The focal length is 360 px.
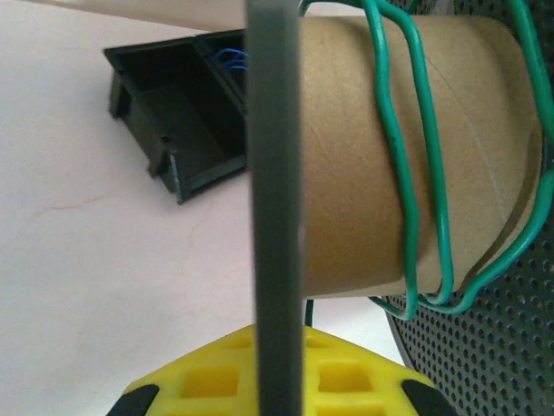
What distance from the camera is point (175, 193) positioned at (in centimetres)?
43.7

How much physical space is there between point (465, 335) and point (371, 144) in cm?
7.4

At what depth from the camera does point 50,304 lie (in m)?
0.33

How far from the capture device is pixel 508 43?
0.274ft

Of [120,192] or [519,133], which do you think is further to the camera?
[120,192]

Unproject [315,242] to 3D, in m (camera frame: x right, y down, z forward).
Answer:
(0.009, 0.008, 0.080)

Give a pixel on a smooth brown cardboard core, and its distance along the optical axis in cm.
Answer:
[347,156], 7.6 cm

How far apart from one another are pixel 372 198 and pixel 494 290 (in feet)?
0.16

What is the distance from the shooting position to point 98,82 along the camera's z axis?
45.0 centimetres

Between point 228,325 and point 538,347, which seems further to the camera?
point 228,325

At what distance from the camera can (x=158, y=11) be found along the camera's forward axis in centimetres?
53.0

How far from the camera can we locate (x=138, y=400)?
0.06 m

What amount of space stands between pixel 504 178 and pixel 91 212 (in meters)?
0.39

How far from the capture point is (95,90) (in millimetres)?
444

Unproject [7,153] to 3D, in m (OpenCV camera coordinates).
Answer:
(-0.280, -0.057, 0.366)

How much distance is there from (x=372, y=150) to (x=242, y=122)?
38.4 cm

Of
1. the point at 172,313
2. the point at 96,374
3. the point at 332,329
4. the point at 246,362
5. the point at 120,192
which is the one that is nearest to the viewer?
the point at 246,362

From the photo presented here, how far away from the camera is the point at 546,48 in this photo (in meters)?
0.08
